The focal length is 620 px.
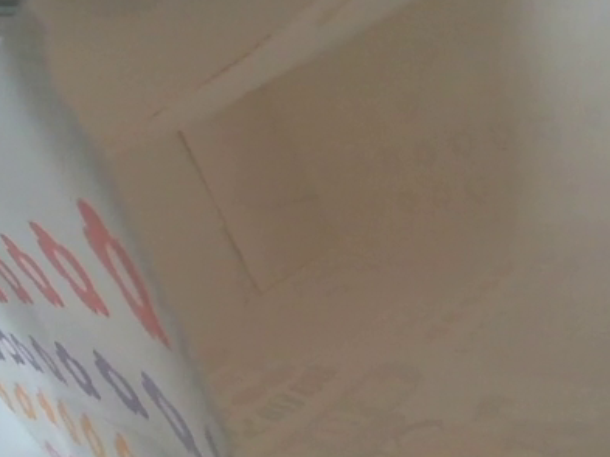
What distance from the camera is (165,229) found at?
325 millimetres

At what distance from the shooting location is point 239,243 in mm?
349

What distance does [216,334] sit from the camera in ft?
1.07

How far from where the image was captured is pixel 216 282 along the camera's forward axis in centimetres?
33.8

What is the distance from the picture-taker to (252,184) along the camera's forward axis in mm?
358
